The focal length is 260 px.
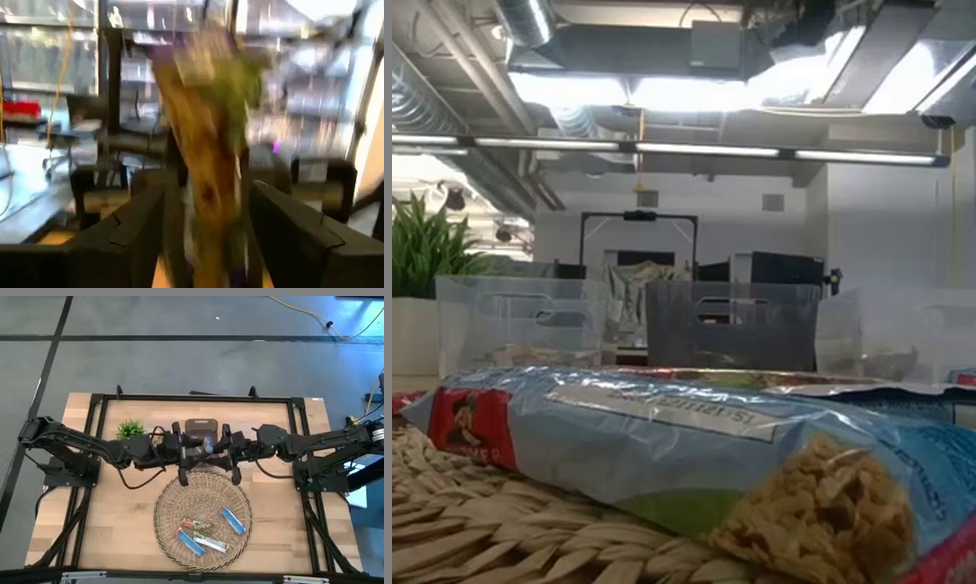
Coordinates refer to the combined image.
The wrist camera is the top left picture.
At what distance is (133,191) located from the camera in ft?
0.62

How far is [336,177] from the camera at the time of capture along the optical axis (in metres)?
0.19

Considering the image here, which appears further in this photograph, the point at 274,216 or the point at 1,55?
the point at 1,55

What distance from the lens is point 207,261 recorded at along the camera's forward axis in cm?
10.4

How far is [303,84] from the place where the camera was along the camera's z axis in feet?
10.97

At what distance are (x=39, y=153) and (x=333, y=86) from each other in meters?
3.91

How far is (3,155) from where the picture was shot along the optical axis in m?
3.33

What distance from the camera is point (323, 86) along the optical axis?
334.2 cm

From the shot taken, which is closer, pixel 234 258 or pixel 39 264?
pixel 39 264

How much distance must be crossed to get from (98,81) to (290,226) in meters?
3.58

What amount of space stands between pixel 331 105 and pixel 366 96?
360mm

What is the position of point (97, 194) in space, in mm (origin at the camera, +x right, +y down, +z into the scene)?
(-68, 37, 182)

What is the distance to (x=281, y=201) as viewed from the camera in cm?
8.4

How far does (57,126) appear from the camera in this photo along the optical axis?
75.71 inches

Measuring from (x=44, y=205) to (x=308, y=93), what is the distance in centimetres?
327.8

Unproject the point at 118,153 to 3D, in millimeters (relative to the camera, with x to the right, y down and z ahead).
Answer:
(-277, 34, 952)

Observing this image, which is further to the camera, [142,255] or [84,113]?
[84,113]
